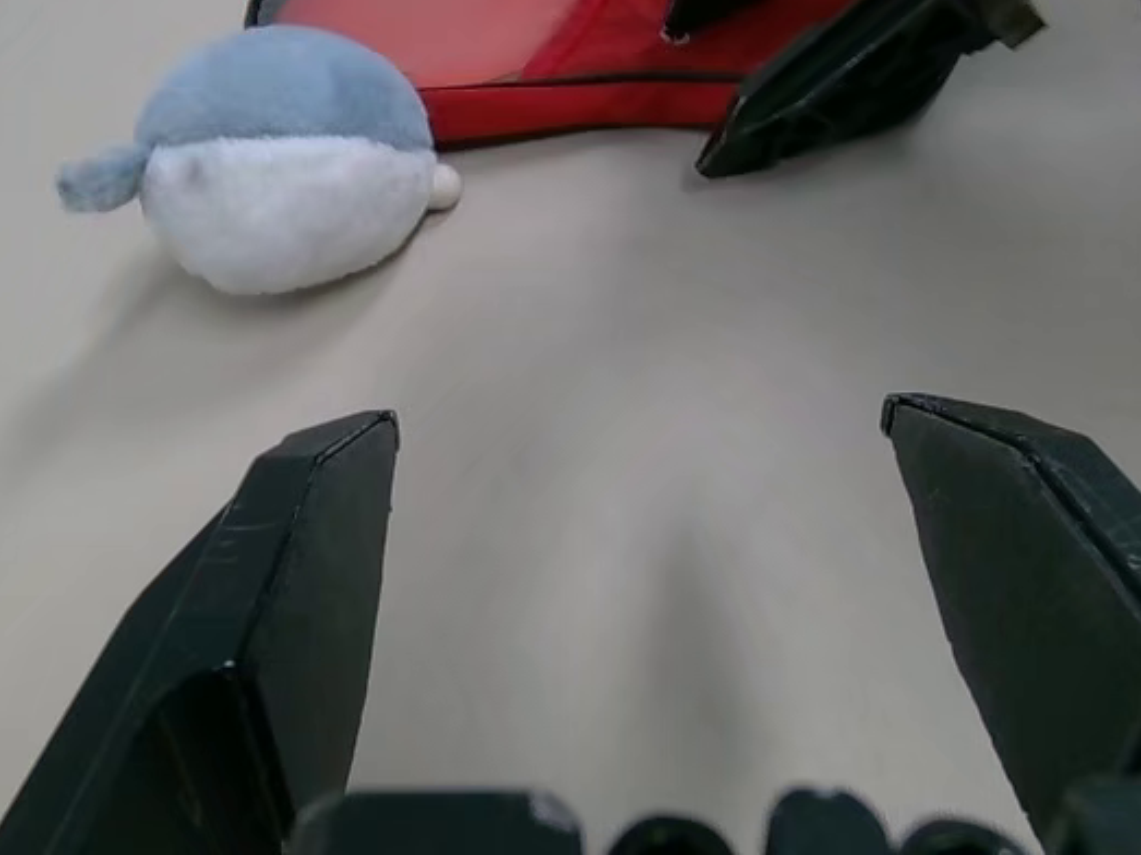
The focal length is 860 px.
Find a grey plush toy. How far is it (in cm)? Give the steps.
Location: (282, 169)
Opposite edges: (171, 251), (398, 69)
Span in pixels = sqrt((398 - 171)^2 + (251 - 69)^2) = 291 px
Real span: about 7.4 cm
Depth = focal length * real span / span in pixels = 860 * 7.4 / 291 = 21.9 cm
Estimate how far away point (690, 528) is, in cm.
17.0
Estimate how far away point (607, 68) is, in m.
0.251
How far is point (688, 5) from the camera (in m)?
0.252
